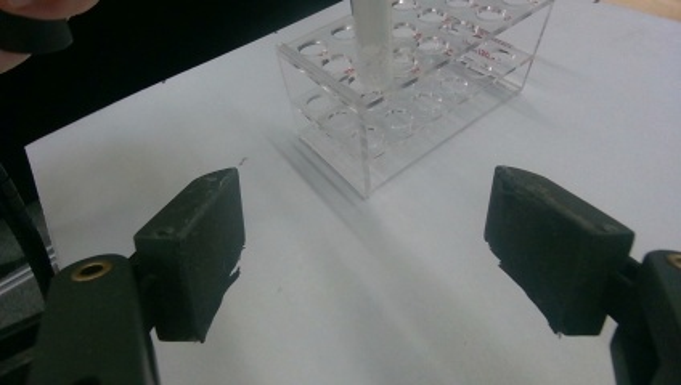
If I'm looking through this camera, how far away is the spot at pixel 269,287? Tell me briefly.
From the lens, the spot at pixel 269,287 is about 190 mm away.
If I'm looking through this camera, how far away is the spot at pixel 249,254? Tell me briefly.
From the lens, the spot at pixel 249,254 is about 205 mm away.
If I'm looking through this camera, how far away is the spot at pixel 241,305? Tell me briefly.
From the lens, the spot at pixel 241,305 is about 185 mm away.
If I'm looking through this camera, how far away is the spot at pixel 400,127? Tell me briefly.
From the lens, the spot at pixel 400,127 is about 214 mm away.
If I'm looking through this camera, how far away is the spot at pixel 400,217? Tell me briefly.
From the lens, the spot at pixel 400,217 is about 208 mm away.
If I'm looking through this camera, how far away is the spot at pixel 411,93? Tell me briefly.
From the lens, the spot at pixel 411,93 is about 219 mm away.
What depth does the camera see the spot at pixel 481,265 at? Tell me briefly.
The spot at pixel 481,265 lies at roughly 184 mm from the camera.
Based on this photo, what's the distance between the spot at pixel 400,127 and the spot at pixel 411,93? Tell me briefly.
Between the spot at pixel 400,127 and the spot at pixel 411,93, the distance is 24 mm.
